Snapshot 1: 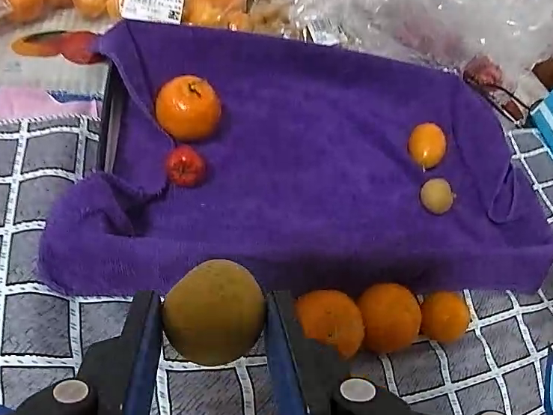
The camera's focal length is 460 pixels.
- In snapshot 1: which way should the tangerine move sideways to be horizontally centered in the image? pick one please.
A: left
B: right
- B
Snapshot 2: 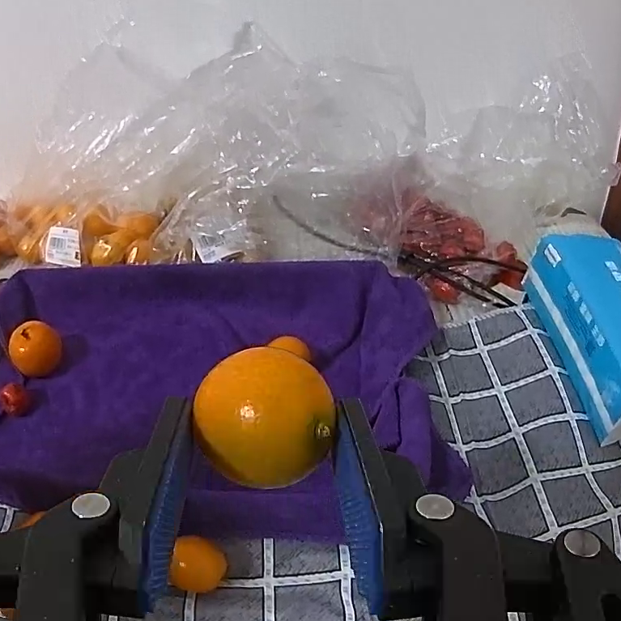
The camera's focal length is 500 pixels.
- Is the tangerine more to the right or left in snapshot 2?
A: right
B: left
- B
